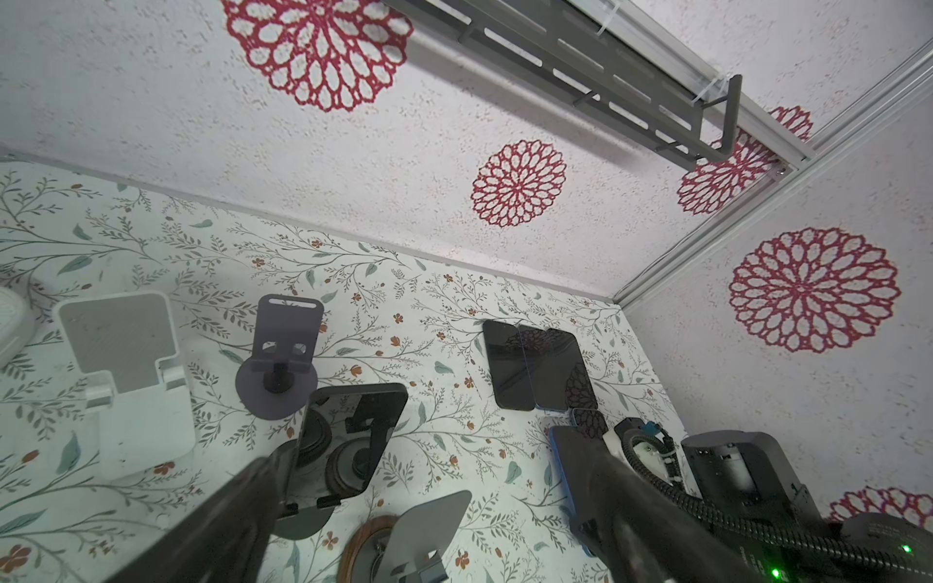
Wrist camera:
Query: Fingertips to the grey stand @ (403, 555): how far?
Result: approximately 19.9 centimetres
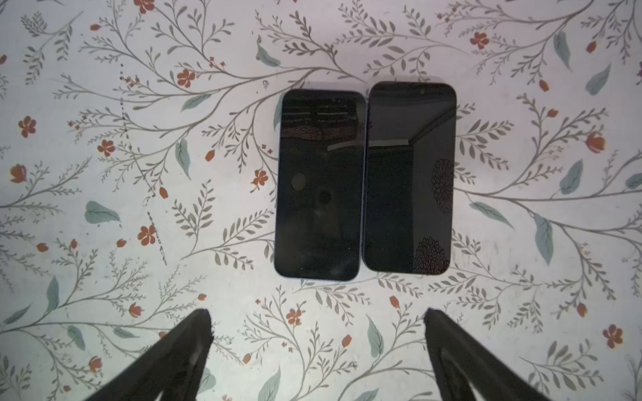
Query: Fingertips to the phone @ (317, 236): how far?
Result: approximately 9.5 centimetres
